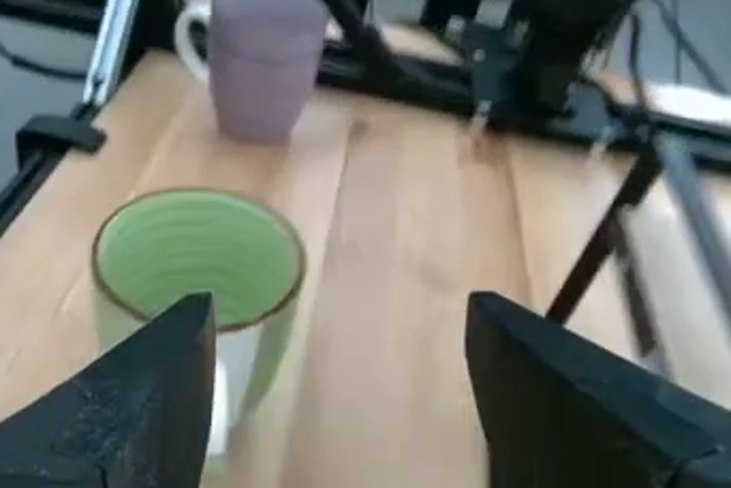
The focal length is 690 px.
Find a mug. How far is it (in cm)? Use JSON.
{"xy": [268, 20], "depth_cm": 49.4}
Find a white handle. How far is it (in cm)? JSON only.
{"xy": [195, 13], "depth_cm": 51.7}
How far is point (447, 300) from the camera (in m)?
0.442
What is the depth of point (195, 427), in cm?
8.8
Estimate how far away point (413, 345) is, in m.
0.408
